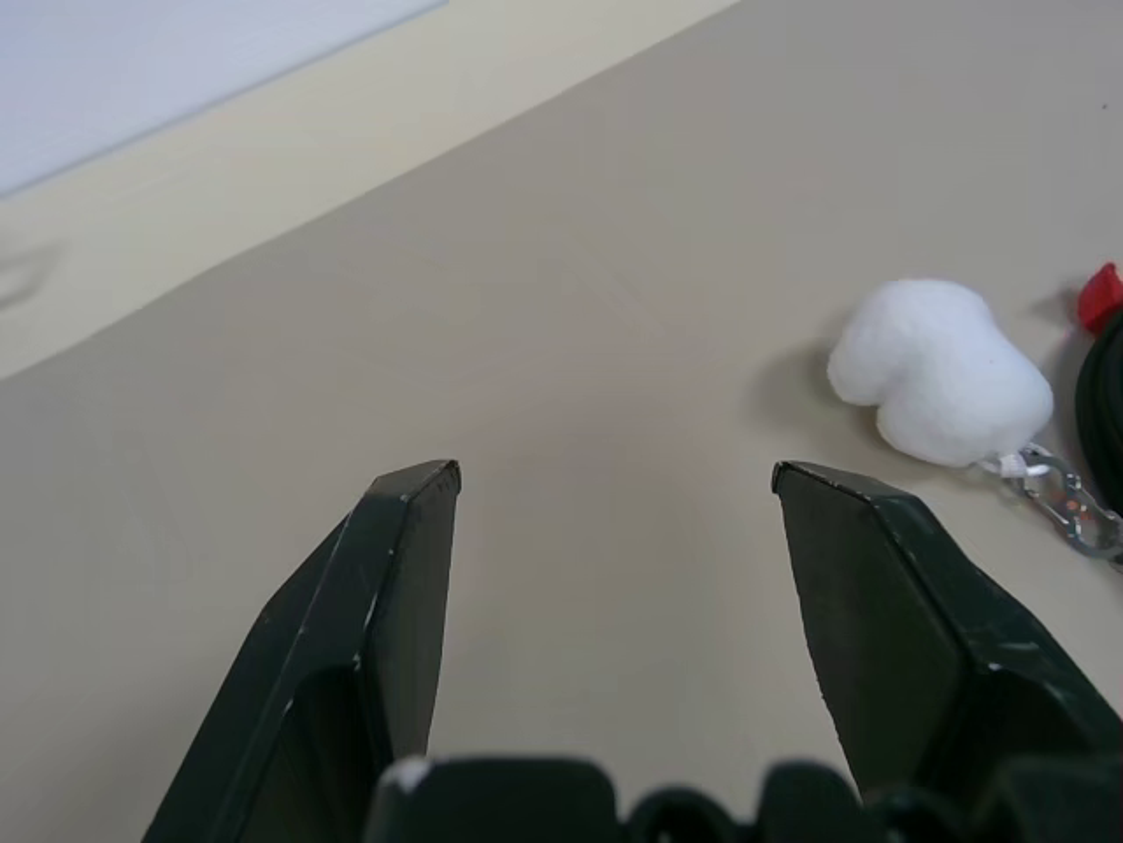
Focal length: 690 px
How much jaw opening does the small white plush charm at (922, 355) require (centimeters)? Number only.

6.2

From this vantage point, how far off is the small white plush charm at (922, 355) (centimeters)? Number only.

19.8

